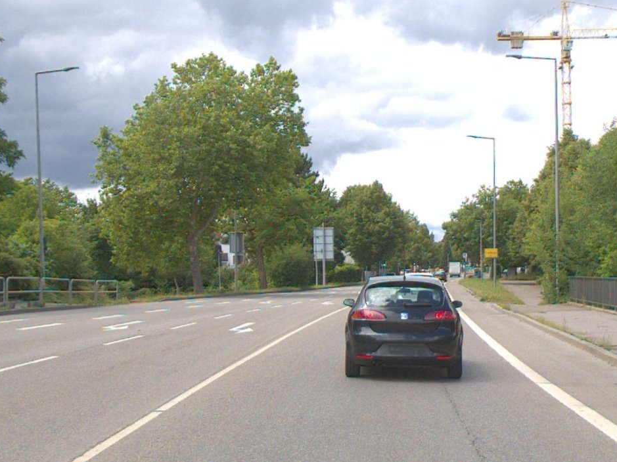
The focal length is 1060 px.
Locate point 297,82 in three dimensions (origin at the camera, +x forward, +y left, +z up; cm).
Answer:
(6921, 62, 914)

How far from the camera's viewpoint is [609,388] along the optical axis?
1421cm

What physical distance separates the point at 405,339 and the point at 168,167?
1939 inches

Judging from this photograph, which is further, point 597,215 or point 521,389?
point 597,215

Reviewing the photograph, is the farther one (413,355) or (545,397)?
(413,355)

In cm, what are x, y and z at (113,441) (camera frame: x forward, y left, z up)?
(951, 172, -178)

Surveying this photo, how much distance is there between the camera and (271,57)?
68868mm

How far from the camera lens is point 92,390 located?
1356 centimetres

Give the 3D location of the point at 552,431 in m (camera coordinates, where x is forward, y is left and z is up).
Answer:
(10.21, -2.39, -1.87)

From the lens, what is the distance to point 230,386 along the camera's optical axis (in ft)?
45.6

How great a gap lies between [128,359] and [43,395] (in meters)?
4.97

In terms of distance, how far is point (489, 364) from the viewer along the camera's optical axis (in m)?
17.6

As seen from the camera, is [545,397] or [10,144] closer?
[545,397]

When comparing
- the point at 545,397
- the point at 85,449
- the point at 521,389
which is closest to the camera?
the point at 85,449

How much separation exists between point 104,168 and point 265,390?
55113 millimetres

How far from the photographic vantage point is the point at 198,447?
362 inches

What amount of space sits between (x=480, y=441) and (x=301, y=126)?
60077 mm

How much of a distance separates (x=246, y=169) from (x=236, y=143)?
2248mm

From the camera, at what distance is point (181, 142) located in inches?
2500

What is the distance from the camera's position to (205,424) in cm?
1066

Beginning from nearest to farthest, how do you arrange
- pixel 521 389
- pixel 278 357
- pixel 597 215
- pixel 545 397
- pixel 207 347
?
pixel 545 397
pixel 521 389
pixel 278 357
pixel 207 347
pixel 597 215

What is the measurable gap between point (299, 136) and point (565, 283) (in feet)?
94.2

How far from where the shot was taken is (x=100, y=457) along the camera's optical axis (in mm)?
8717
